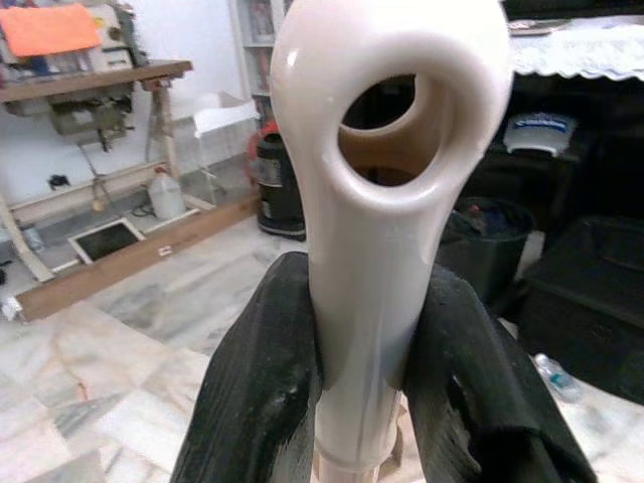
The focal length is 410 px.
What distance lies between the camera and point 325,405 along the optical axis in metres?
0.09

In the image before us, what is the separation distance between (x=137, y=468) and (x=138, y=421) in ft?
0.38

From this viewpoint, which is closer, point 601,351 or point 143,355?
point 601,351

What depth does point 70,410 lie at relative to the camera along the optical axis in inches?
39.61

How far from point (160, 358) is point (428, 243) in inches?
47.21

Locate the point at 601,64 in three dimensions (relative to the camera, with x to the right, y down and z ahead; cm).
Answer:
(69.5, -44.3, 102.4)

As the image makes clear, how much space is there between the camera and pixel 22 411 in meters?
1.01

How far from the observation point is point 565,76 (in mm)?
1074

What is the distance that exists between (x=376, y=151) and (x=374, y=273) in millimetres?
20

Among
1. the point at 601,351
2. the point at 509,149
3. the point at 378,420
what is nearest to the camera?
the point at 378,420

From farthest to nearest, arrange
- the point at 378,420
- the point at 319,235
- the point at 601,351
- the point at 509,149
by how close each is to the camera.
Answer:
the point at 509,149 > the point at 601,351 > the point at 378,420 > the point at 319,235

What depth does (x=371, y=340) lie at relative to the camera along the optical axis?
7.1 cm

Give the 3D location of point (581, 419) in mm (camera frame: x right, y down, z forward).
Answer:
(556, 385, 884)

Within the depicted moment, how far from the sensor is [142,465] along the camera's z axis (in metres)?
0.88

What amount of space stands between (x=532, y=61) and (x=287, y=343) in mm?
1292

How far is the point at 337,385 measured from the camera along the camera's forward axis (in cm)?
8.2

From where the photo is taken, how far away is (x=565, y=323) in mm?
924

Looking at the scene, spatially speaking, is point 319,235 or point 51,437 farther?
point 51,437

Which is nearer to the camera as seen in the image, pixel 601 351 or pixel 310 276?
pixel 310 276

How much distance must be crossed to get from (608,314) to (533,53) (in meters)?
0.70

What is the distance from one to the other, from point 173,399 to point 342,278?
1.08m

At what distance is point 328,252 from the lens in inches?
2.52

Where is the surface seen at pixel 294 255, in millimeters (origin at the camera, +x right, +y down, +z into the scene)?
(-7, 3, 91)
